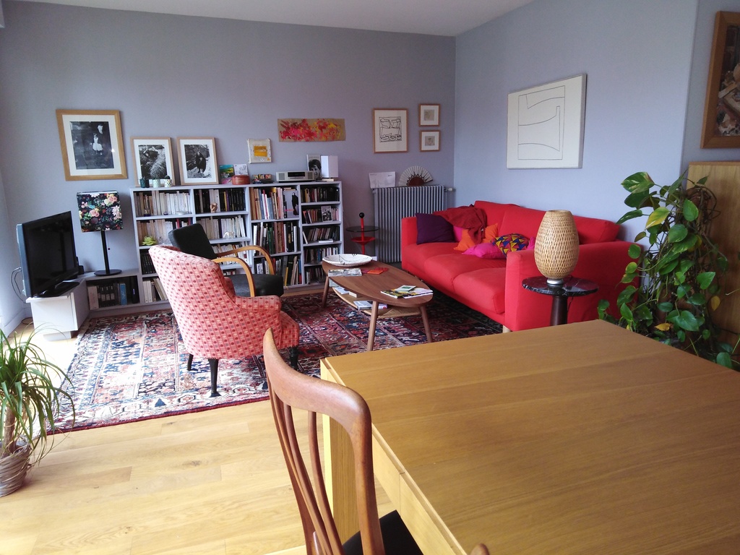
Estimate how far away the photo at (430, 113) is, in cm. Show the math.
Opposite edges: (429, 103), (429, 126)
True span ~ 23.7 cm
Apparent span = 126 - 103 = 23 px
Focal length ~ 560 px
Distance = focal length * true span / apparent span = 560 * 23.7 / 23 = 577.0 cm
